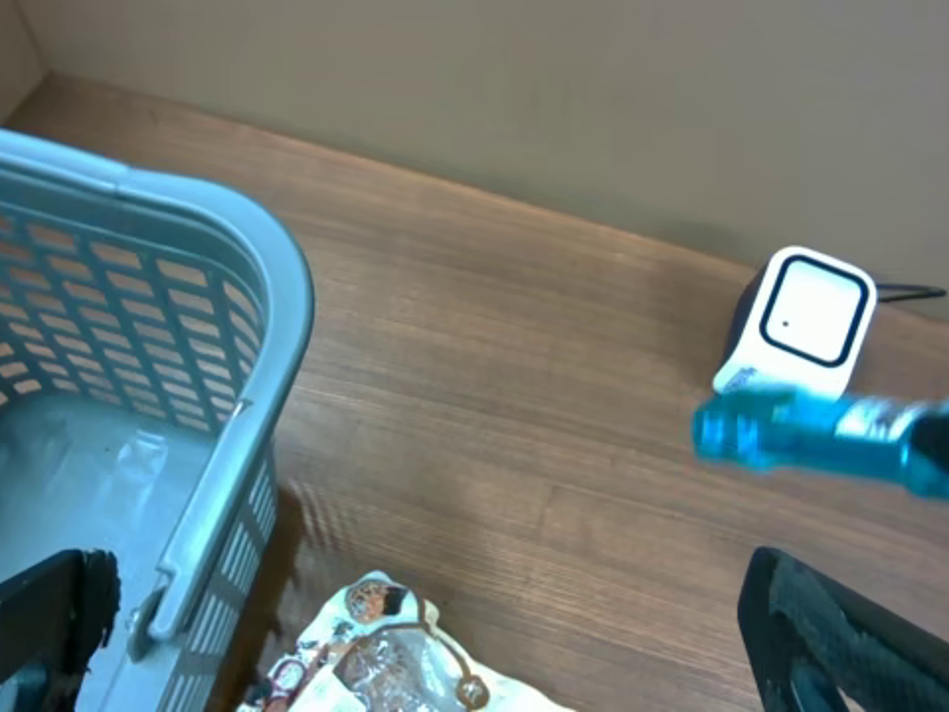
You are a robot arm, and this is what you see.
Sideways, where's the basket at 50,297 compared to the fingertips (centimetres)?
21.9 to the left
Along the approach direction, how far must the gripper still advance to reach the basket at 50,297 (centimetres)?
28.2
